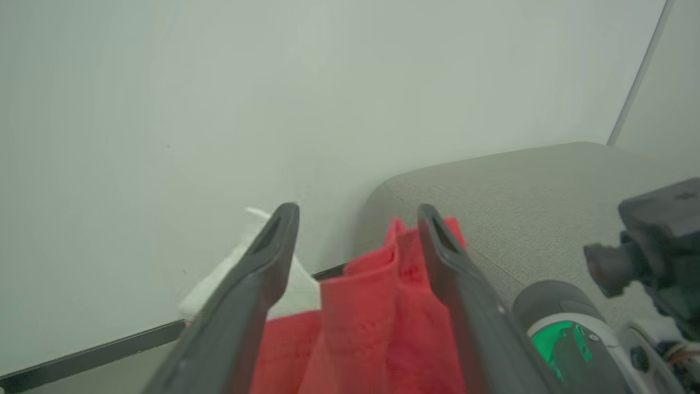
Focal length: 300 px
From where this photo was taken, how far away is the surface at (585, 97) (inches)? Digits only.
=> 45.2
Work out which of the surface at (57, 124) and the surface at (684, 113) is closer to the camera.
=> surface at (57, 124)
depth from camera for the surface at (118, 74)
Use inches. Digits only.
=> 16.0
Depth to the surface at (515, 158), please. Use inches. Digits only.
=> 33.4
